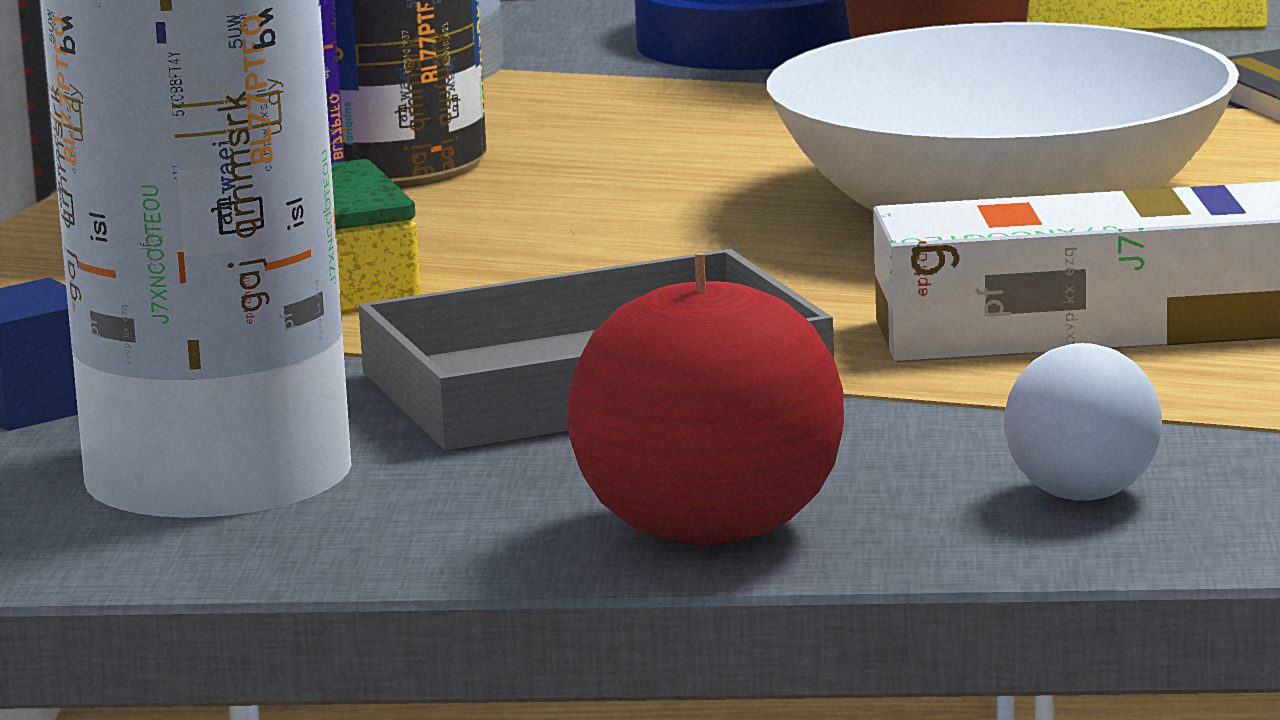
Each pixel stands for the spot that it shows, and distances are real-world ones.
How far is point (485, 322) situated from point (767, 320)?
0.197m

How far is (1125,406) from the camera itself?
106.8cm

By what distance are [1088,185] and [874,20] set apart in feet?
0.724

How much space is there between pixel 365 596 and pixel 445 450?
0.375ft

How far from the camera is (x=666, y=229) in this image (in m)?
1.355

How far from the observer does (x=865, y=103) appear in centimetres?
139.6

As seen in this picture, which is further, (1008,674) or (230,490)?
(230,490)

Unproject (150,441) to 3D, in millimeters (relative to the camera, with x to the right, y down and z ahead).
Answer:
(-135, 22, 1103)

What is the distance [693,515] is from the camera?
1043 mm

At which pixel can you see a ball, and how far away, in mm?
(1083,422), 1065 mm

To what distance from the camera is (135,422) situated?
110.3 cm

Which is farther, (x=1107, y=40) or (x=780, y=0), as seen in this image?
(x=780, y=0)

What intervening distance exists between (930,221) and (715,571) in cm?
20.4

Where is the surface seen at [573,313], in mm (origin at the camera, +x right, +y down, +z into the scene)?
(-21, -14, 1237)

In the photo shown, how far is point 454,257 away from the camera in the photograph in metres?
1.334

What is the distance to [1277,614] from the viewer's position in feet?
3.355

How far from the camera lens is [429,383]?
3.781 ft

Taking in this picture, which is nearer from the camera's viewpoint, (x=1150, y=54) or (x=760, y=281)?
(x=760, y=281)
